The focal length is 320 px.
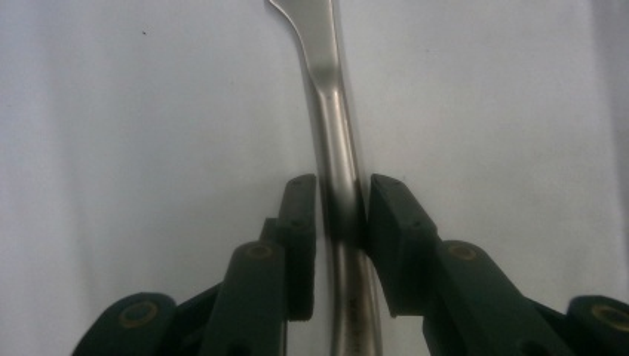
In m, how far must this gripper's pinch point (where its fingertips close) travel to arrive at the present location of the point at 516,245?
0.07

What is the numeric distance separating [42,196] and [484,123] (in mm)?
152

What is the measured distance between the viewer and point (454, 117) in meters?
0.11

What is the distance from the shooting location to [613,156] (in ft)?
0.37

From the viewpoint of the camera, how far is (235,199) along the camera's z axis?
0.359 feet

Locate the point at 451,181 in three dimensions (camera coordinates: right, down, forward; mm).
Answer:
(48, 1, 111)

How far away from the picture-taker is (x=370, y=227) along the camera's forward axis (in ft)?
0.29

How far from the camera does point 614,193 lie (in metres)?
0.11

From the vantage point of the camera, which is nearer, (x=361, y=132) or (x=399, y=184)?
(x=399, y=184)

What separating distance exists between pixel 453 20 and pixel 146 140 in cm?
11.1

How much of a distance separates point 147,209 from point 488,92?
123 millimetres

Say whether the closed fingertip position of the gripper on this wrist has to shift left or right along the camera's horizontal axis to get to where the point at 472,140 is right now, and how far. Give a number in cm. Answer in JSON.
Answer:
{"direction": "right", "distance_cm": 4.6}

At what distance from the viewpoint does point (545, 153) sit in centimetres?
11.2

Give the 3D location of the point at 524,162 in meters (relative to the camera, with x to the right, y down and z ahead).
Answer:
(0.074, -0.005, 0.112)

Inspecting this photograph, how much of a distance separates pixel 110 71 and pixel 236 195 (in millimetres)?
58

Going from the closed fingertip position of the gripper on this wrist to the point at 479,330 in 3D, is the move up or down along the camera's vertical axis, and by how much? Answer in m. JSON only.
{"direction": "down", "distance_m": 0.016}

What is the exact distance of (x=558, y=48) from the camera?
0.11m

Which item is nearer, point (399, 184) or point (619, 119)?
point (399, 184)

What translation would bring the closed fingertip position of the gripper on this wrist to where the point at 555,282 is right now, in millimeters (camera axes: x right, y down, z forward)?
(77, 31, 2)

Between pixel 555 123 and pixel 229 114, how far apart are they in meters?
0.11

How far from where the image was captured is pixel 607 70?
0.11 meters

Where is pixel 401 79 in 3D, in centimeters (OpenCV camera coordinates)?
(3.0, -3.4, 10.9)

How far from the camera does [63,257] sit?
109mm

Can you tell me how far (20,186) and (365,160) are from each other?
4.58 inches

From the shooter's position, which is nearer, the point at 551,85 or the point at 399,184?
the point at 399,184
